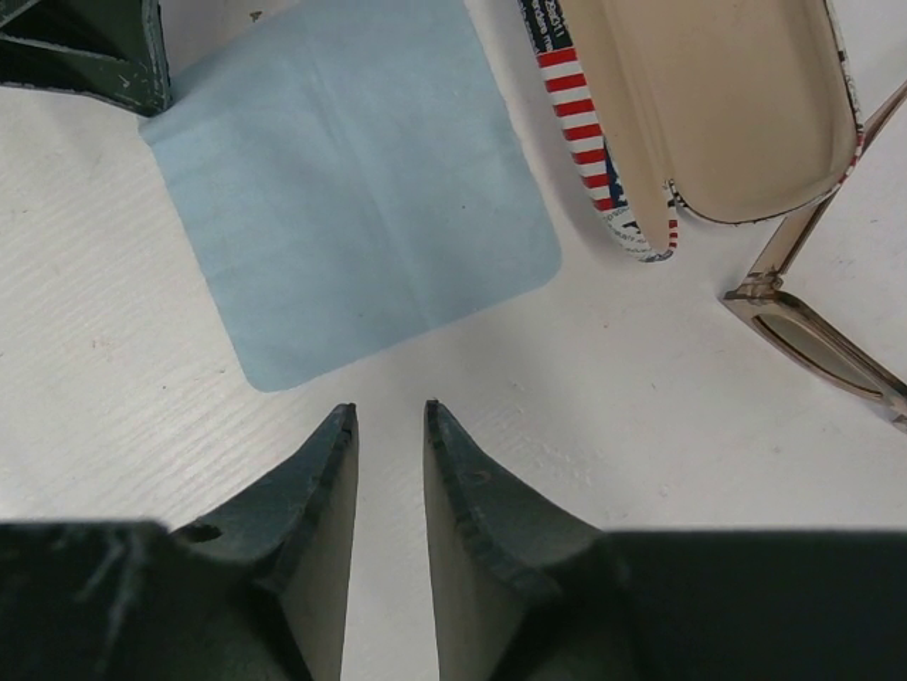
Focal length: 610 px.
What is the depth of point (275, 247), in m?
0.242
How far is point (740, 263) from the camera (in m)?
0.244
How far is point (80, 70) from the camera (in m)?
0.199
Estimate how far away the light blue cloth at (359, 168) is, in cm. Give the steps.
Physical size ~ 13.4 cm
Edge pixels: (189, 238), (504, 109)
Size in pixels = sqrt((504 - 189)**2 + (238 - 109)**2) = 340 px
Depth = focal length * physical size / size in pixels = 610 * 13.4 / 340 = 24.0 cm
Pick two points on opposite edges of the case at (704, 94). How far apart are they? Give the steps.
Physical size ~ 9.3 cm
Edge pixels: (567, 137), (843, 52)
Size in pixels = sqrt((843 - 567)**2 + (137 - 52)**2) = 289 px
